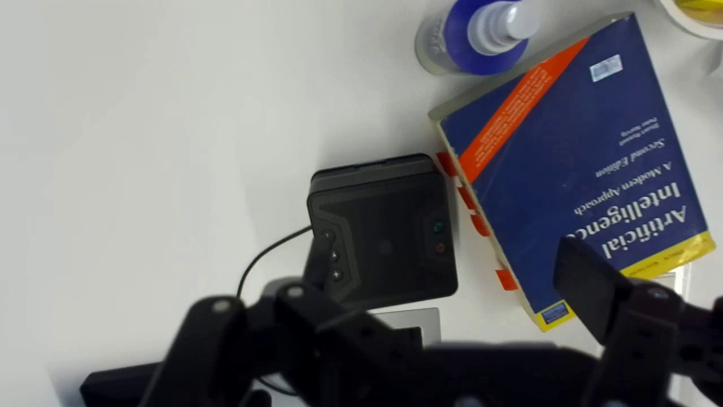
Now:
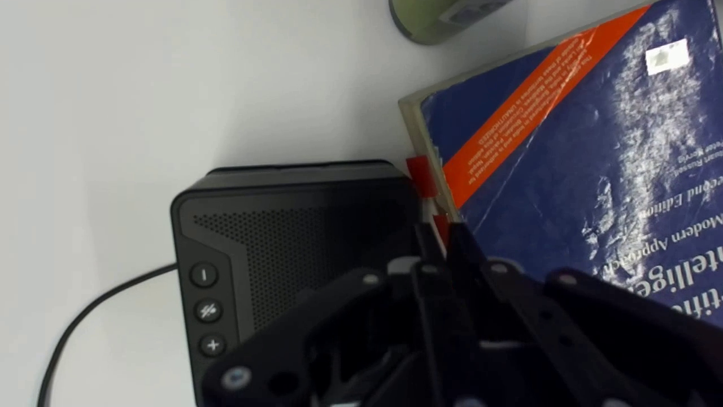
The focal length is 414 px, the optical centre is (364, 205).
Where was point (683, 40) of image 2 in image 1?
[617, 55]
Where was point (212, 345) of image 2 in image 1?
[336, 274]
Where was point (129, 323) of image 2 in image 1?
[277, 268]
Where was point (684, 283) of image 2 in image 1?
[635, 216]
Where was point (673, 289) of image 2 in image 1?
[627, 221]
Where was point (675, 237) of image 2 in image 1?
[625, 186]
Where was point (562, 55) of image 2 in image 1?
[530, 78]
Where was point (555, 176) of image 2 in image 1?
[533, 155]
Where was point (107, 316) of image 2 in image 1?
[264, 265]
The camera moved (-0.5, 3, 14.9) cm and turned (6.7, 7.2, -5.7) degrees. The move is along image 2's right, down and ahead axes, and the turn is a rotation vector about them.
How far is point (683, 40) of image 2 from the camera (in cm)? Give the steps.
Same point in image 1: (617, 55)
Lens distortion: small
Without the rotation = (617, 55) rotated by (-6.7, -7.2, 5.7) degrees = (554, 136)
Parallax in x = 554 - 683 = -129 px
Pixels from centre = 554 - 364 = 190 px
Depth = (focal length × move right - pixels from centre × move ahead) / parallax = (414 × (-0.5) - 190 × 14.9) / (-129) = (-207 - 2831) / (-129) = -3038 / (-129) = 23.6 cm
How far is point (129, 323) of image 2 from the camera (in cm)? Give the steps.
Same point in image 1: (277, 268)
Lens distortion: small
Without the rotation = (277, 268) rotated by (-6.7, -7.2, 5.7) degrees = (209, 310)
Parallax in x = 209 - 129 = 80 px
Pixels from centre = 209 - 364 = -155 px
Depth = (focal length × move right - pixels from centre × move ahead) / parallax = (414 × (-0.5) - (-155) × 14.9) / 80 = (-207 - (-2309.5)) / 80 = 2102.5 / 80 = 26.3 cm
